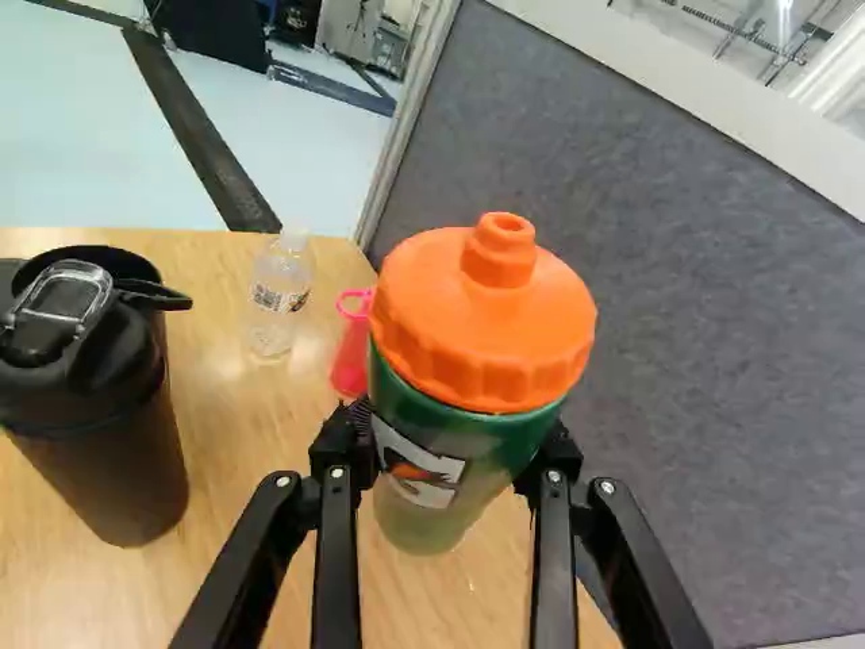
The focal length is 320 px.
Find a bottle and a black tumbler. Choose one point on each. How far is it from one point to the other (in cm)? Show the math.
Bottle: at (280, 287), depth ≈ 36.9 cm
Black tumbler: at (85, 398), depth ≈ 14.5 cm
Offset across the image ≈ 8.8 cm
Depth offset = 36.9 − 14.5 = 22.4 cm
Straight-line distance = √(offset across the image² + depth offset²) = √(8.8² + 22.4²) = 24.1 cm
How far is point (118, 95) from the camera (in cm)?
188.3
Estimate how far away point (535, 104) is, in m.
0.402
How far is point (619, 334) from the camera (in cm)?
37.7
